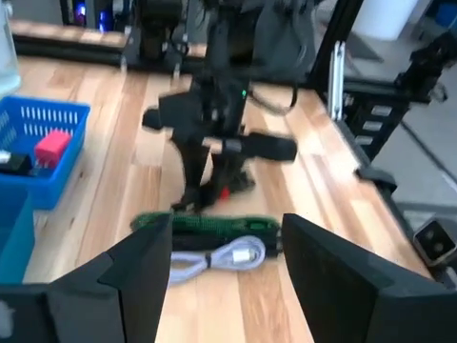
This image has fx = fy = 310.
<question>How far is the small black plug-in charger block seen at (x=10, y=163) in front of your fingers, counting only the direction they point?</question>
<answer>9.1 in or so.</answer>
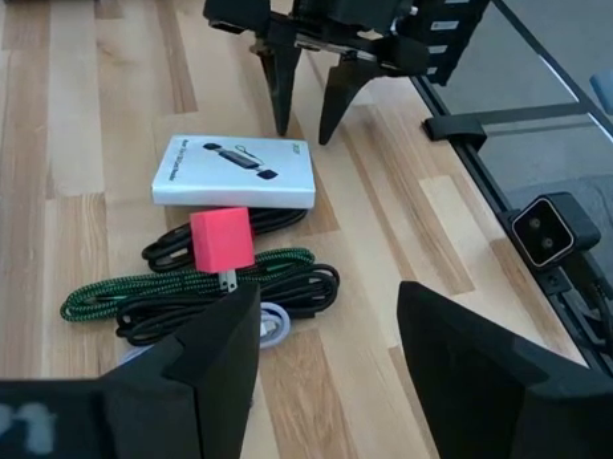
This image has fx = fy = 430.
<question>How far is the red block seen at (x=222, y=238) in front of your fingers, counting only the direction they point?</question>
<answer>6.2 in or so.</answer>
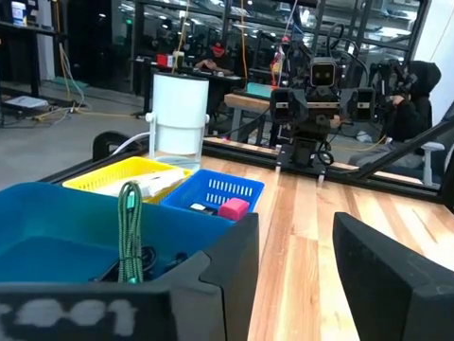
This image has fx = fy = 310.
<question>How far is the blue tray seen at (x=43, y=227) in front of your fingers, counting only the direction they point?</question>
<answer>8.9 in or so.</answer>
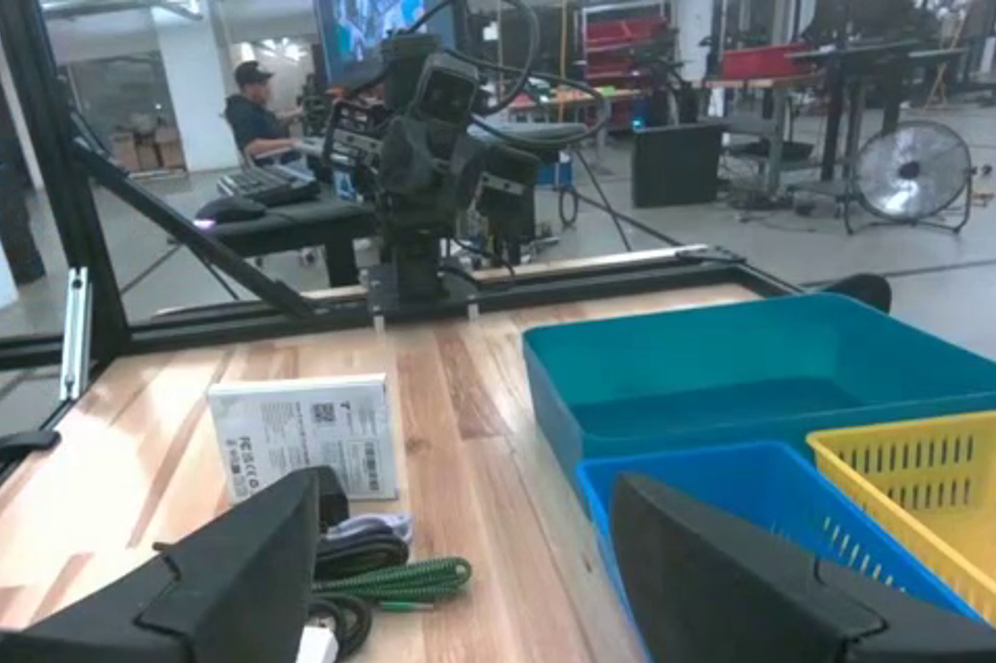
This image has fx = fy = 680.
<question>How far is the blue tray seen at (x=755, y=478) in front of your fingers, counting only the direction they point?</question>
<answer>8.8 in or so.</answer>
